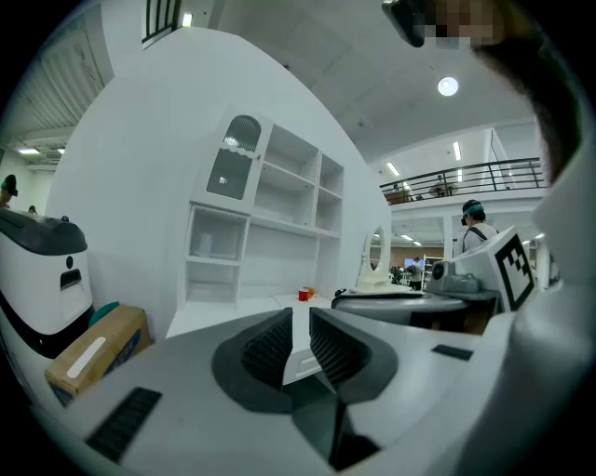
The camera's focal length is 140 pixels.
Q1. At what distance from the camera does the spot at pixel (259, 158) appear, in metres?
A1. Its depth is about 0.689 metres.

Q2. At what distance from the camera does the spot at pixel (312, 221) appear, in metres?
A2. Its depth is about 0.909 metres.

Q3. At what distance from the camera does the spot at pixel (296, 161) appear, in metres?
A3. Its depth is about 1.107 metres.

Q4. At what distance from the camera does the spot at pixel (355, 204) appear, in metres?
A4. Its depth is about 1.563 metres.

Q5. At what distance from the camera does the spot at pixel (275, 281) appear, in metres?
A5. Its depth is about 1.011 metres.

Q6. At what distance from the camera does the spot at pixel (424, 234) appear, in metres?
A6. Its depth is about 4.453 metres.

